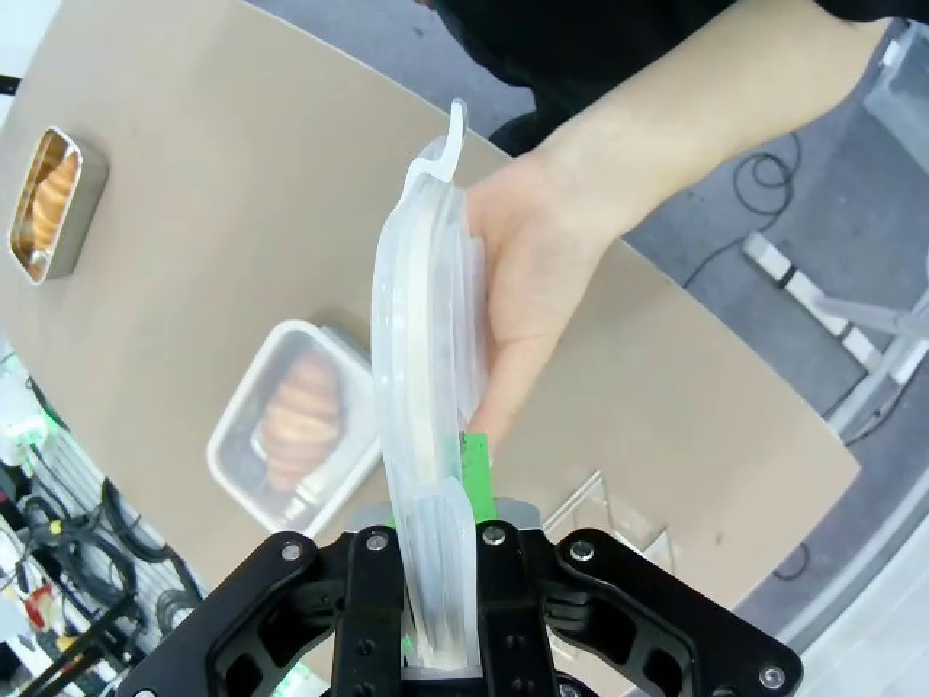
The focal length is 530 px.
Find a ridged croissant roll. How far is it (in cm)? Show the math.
Location: (301, 424)
Endpoints: (301, 357), (301, 479)
Size in pixels = 479 - 357 = 122 px
Physical size ≈ 12.1 cm
Distance = focal length * physical size / size in pixels = 530 * 12.1 / 122 = 52.6 cm
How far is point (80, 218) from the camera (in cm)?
56.0
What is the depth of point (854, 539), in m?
1.145
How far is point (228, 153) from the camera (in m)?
0.514
